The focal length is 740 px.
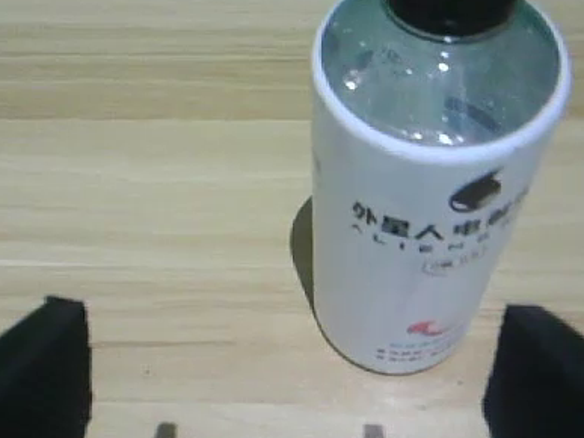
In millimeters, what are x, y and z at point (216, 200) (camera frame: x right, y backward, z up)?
(-35, -347, 9)

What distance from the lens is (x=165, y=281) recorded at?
326mm

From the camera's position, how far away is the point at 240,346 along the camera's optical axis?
309mm

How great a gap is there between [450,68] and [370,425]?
16.7 centimetres

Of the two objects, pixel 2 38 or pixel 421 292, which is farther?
pixel 2 38

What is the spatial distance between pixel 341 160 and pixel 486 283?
3.54 inches

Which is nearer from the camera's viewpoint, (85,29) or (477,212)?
(477,212)

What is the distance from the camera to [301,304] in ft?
1.043

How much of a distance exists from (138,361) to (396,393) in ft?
0.344

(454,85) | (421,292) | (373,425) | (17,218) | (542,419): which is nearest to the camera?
(542,419)

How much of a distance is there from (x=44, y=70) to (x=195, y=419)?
0.209 m

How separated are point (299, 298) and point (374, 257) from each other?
0.349 ft

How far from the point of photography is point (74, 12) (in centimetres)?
41.7

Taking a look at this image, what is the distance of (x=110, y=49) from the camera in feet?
1.316

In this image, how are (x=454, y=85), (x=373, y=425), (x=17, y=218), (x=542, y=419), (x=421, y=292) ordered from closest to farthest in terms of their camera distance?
(x=542, y=419), (x=454, y=85), (x=421, y=292), (x=373, y=425), (x=17, y=218)

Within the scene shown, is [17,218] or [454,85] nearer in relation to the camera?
[454,85]

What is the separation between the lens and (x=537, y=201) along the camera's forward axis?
1.118 ft

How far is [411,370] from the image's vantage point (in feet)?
0.960

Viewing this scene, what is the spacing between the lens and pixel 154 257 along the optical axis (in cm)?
33.2

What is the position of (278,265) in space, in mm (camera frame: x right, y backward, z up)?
(-6, -328, -20)

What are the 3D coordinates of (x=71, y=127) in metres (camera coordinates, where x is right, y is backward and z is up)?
(-0.111, -0.374, 0.046)

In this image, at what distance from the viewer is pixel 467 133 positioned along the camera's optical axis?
171 millimetres

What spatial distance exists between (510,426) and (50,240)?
0.266 m
